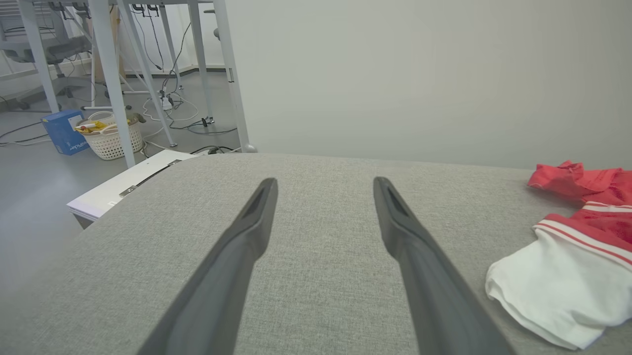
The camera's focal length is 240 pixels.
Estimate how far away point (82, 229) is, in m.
0.771
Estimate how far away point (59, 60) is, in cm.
165.6
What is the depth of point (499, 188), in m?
0.315
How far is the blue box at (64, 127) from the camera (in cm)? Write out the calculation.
True size ≈ 21.9 cm
Edges: (60, 111), (72, 154)
Apparent size = sqrt((72 - 60)^2 + (154 - 111)^2) = 45 px
Distance from the camera = focal length * true size / apparent size = 240 * 21.9 / 45 = 116.8 cm
